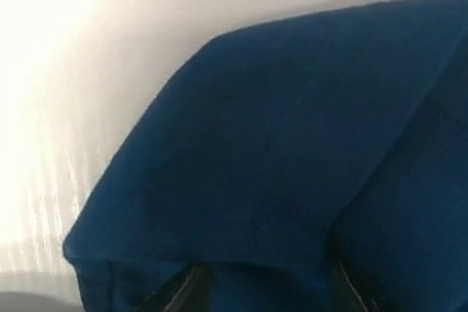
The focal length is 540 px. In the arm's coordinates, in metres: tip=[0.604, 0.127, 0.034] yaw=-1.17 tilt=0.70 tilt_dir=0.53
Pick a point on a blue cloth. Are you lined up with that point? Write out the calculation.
Blue cloth: pixel (421, 138)
Where the gripper would land, going straight down: (264, 276)
Offset right in the image ≈ 0.040 m
Offset up in the image ≈ 0.038 m
Image right, in the arm's axes = (cos(yaw), sin(yaw)) = (cos(-1.17), sin(-1.17)) = (0.390, -0.921)
Image up, in the arm's axes = (-sin(yaw), cos(yaw)) = (0.921, 0.390)
Move = offset right · image right + offset up · image up = 0.040 · (0.390, -0.921) + 0.038 · (0.921, 0.390) = (0.051, -0.022) m
New position = tip + move = (0.604, 0.127) + (0.051, -0.022) = (0.655, 0.105) m
Length of the move = √(0.051² + (-0.022)²) = 0.056 m
Lined up (within 0.02 m)? 0.056 ≥ 0.02, so no
